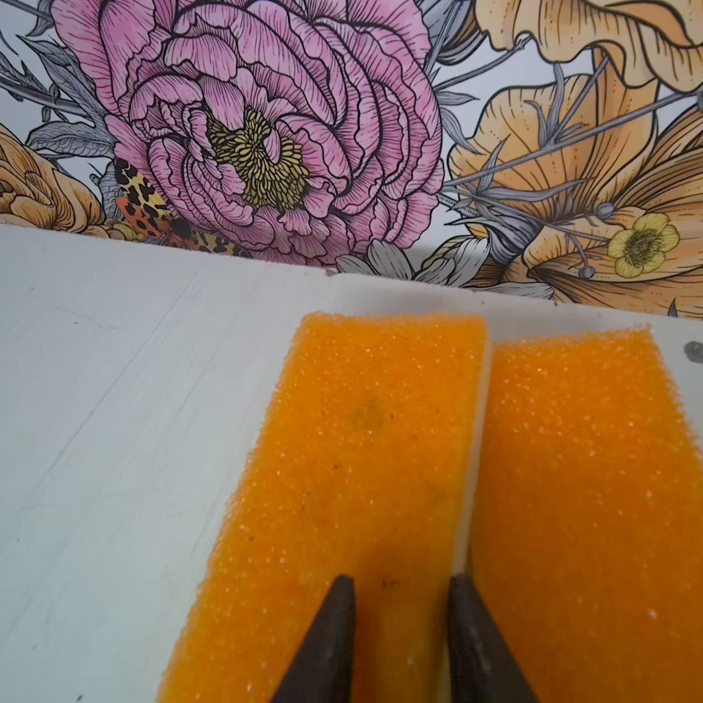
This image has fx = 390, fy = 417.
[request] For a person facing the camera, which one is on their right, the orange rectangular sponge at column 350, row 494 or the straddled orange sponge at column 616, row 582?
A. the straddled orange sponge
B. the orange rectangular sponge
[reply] B.
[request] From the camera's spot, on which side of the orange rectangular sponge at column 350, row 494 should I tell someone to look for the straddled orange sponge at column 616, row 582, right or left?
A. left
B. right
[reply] B.
